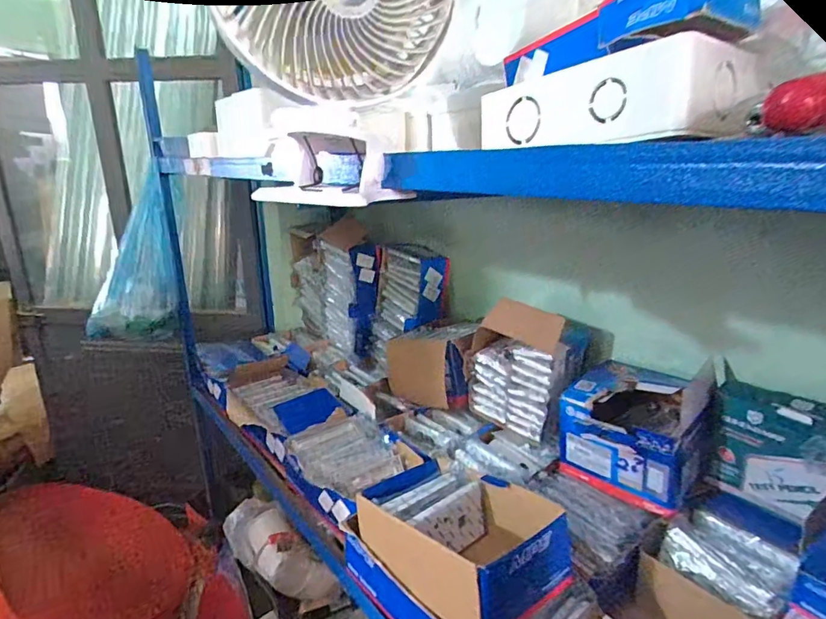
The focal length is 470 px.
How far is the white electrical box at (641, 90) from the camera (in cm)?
31.3
